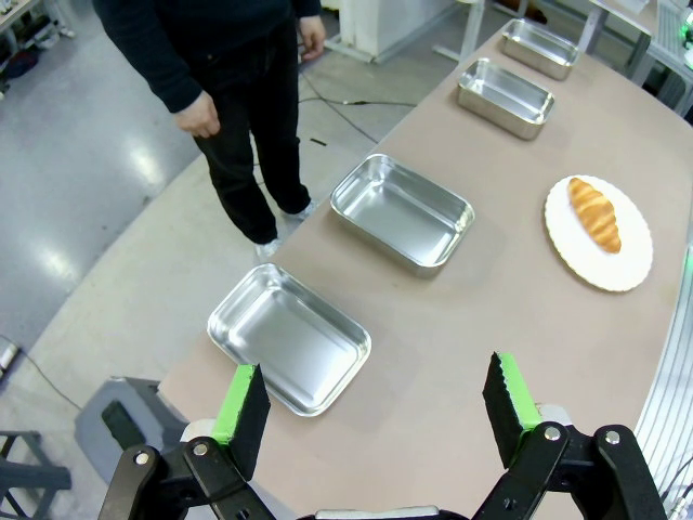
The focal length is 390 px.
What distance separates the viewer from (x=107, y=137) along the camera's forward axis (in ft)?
6.482

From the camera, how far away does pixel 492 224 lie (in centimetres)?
58.6

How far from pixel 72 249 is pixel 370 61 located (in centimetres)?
196.3

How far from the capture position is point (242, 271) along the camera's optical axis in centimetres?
157.9

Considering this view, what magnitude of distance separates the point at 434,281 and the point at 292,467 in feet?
1.038

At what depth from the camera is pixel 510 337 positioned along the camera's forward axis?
0.509 meters

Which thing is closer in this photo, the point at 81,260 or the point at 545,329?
the point at 545,329

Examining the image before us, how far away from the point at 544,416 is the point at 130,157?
2270 millimetres

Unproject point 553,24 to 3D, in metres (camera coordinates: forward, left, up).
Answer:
(2.464, -1.688, 1.968)

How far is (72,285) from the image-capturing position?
1.568m

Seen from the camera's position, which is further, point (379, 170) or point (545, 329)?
point (379, 170)

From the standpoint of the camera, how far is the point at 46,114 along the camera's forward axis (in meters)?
2.162

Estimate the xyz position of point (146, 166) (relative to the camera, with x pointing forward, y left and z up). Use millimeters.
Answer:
(1848, 1055, 524)

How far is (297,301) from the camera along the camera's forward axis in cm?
52.8

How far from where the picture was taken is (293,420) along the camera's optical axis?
1.537ft

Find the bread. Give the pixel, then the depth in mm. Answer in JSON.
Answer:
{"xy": [595, 213], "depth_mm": 550}

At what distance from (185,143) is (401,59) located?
1347 millimetres

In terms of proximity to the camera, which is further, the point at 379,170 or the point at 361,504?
the point at 379,170
